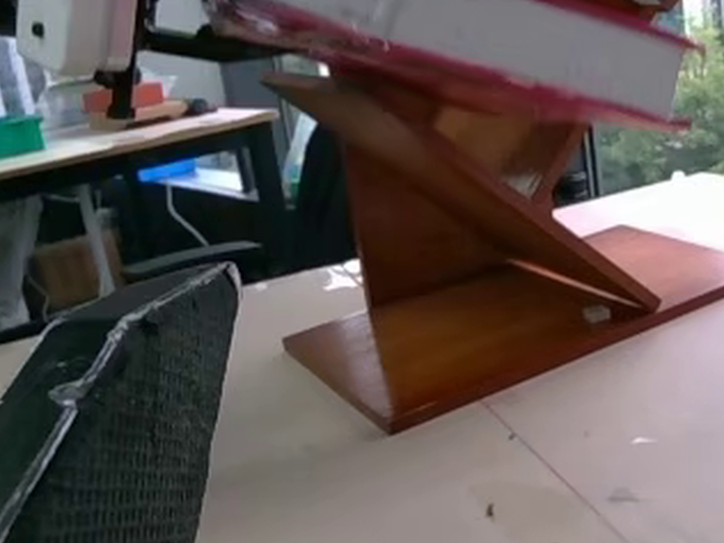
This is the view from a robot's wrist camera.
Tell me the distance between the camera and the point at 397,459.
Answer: 421 millimeters
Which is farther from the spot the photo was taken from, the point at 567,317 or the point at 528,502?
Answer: the point at 567,317
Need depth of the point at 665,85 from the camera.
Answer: 408 millimeters
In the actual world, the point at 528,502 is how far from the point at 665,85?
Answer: 200 millimeters
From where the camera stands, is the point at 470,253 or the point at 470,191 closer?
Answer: the point at 470,191
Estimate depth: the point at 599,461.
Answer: 380 millimeters
